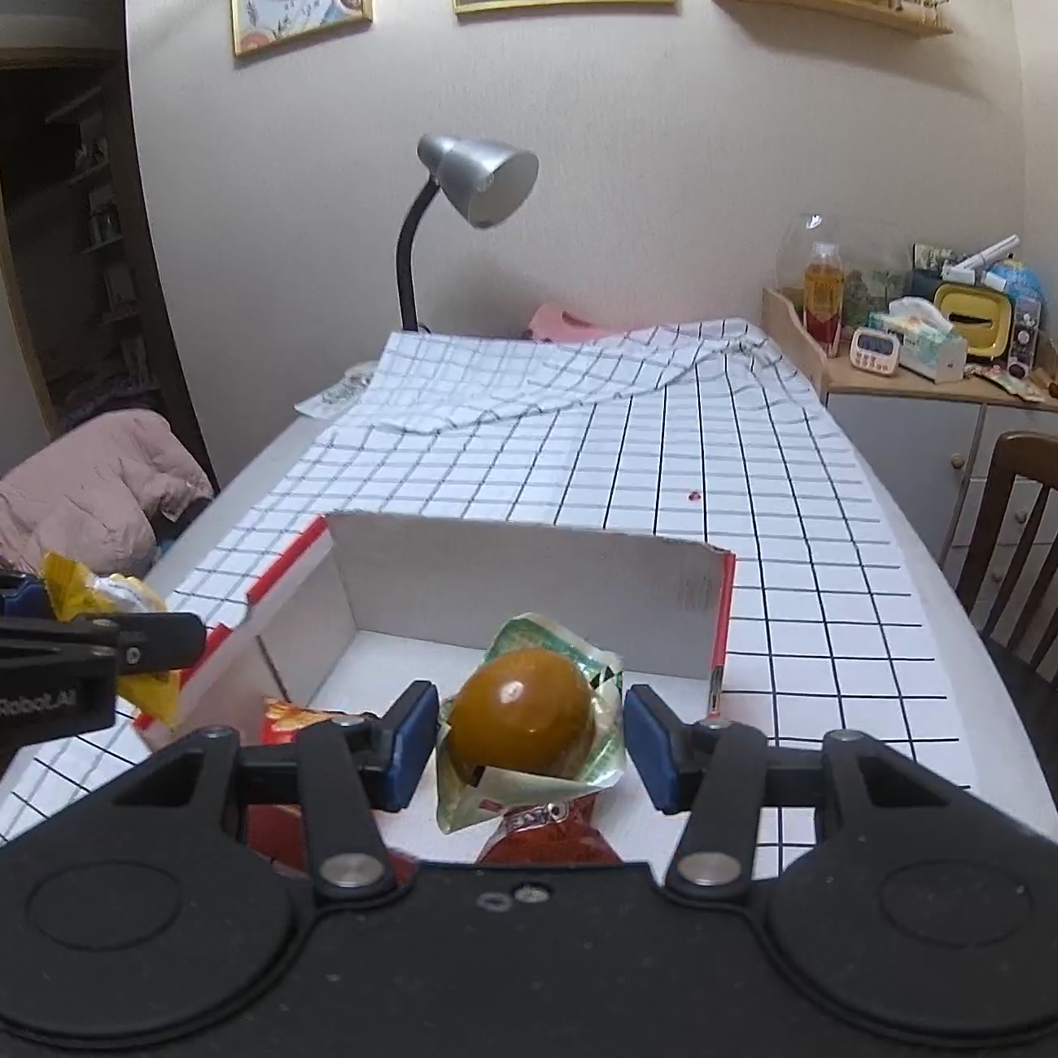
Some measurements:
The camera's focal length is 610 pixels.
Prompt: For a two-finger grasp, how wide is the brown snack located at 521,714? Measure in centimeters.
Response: 3.4

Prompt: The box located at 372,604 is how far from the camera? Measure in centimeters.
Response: 45.0

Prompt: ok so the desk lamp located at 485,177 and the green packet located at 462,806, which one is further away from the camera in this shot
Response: desk lamp

